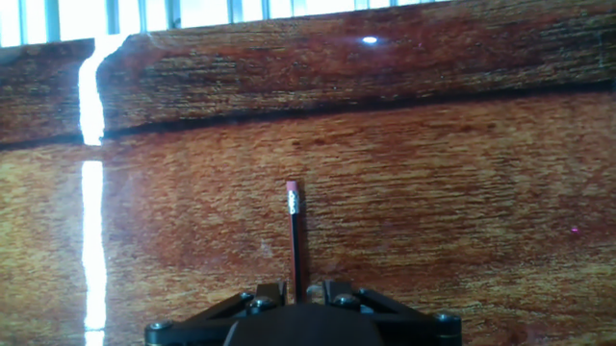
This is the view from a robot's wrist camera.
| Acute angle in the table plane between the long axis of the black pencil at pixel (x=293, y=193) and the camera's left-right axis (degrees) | 87 |
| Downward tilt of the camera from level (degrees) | 86 |
